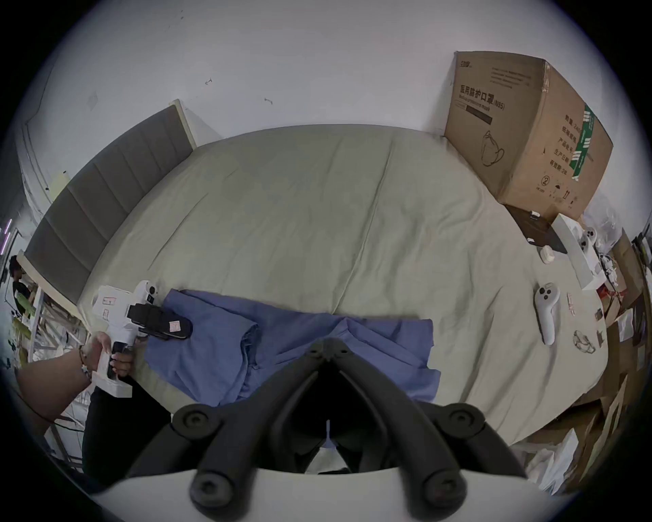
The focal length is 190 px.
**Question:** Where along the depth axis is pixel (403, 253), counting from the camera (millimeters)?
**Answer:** 323mm

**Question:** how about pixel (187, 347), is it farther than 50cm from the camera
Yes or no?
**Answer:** no

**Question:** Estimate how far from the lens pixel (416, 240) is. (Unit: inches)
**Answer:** 13in

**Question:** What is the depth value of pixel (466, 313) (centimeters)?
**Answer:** 25cm

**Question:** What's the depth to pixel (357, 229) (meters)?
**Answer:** 0.36m

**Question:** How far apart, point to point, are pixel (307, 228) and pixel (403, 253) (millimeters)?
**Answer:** 187mm

